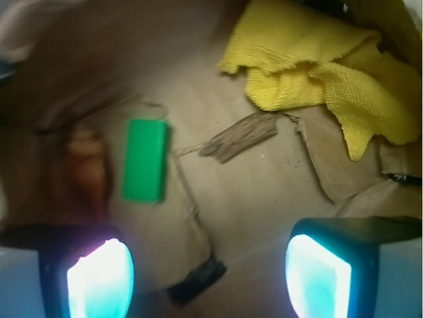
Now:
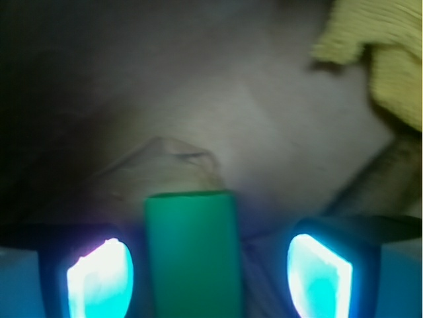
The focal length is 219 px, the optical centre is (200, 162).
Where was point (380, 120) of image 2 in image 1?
[250, 104]
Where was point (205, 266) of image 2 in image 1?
[150, 150]
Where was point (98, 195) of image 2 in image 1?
[106, 118]
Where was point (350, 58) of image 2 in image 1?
[233, 72]
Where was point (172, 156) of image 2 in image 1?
[146, 105]
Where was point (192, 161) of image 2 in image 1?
[155, 109]
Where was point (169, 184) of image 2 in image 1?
[142, 118]
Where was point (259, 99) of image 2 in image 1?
[192, 85]
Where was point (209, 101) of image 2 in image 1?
[168, 82]
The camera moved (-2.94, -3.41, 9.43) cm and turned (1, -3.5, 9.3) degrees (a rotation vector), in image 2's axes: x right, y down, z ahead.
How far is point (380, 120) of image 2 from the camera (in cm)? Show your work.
Match in image 1: (250, 104)
Lens distortion: too large to triangulate
Depth ~ 8.3 cm
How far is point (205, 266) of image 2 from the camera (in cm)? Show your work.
Match in image 1: (150, 150)
Lens distortion: small
Without the rotation = (150, 150) rotated by (-1, 3.5, -9.3) degrees = (163, 161)
Disparity in y = 161 - 266 = -105 px
Pixels from centre = 161 - 162 = -1 px
Depth = (focal length * move down - pixels from centre * move ahead) / disparity = (219 * (-3.41) - (-1) * 9.43) / (-105) = (-746.79 - (-9.43)) / (-105) = -737.36 / (-105) = 7.0 cm
